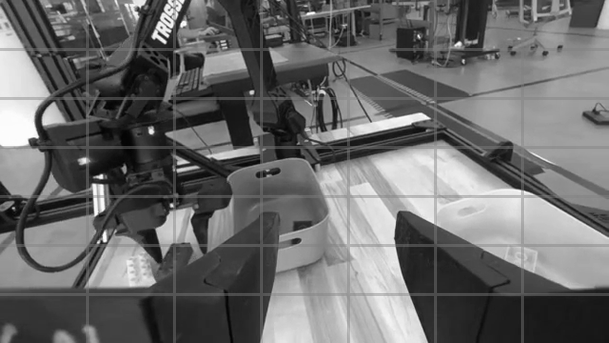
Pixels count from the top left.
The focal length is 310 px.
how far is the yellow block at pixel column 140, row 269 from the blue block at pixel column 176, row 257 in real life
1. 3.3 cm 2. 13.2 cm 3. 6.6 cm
3. 6.6 cm
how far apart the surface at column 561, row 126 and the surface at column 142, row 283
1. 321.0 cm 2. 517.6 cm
1. 321.0 cm
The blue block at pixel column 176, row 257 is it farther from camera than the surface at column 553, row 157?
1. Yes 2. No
2. No
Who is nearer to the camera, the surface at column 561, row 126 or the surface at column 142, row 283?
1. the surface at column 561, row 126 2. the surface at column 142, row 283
2. the surface at column 142, row 283
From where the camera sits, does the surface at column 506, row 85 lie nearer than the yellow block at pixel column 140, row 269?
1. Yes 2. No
2. No
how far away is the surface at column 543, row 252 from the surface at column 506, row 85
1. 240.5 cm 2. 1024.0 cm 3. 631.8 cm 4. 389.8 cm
4. 389.8 cm
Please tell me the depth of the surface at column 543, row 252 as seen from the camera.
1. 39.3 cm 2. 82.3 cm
1. 39.3 cm
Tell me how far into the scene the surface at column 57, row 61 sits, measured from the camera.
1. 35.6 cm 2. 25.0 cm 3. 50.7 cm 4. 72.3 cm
3. 50.7 cm
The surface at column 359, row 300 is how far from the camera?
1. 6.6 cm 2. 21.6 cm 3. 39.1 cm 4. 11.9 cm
3. 39.1 cm
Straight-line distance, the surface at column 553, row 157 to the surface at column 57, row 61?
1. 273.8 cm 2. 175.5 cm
1. 273.8 cm
